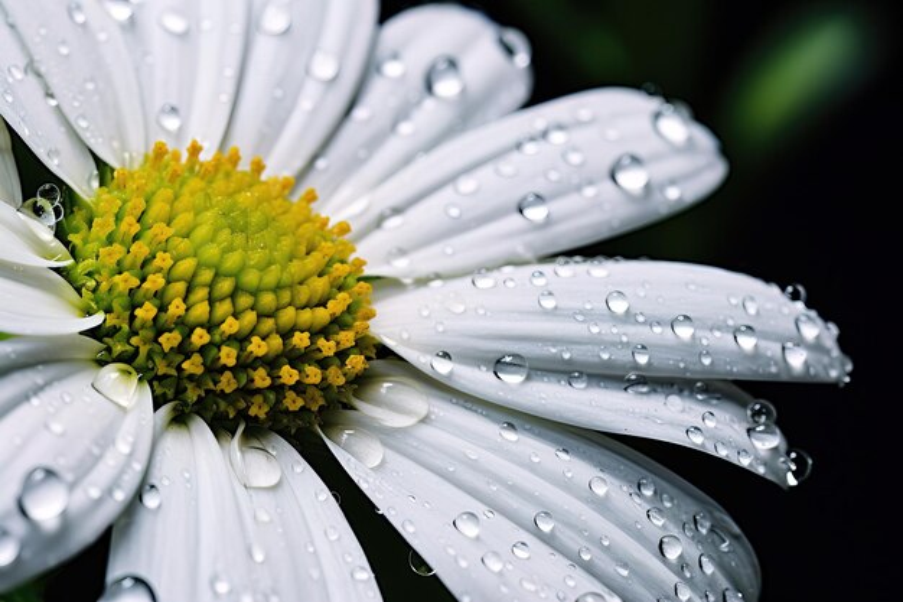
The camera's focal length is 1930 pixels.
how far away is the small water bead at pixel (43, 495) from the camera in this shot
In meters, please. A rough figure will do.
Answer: 0.07 m from the camera.
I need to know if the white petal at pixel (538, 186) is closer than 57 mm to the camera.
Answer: No
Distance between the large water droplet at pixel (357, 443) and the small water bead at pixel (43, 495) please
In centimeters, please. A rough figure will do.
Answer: I'd say 2 cm.
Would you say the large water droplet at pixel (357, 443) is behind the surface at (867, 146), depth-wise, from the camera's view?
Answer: No
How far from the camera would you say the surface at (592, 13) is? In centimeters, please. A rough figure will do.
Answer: Looks like 13 cm.
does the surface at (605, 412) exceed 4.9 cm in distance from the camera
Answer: Yes
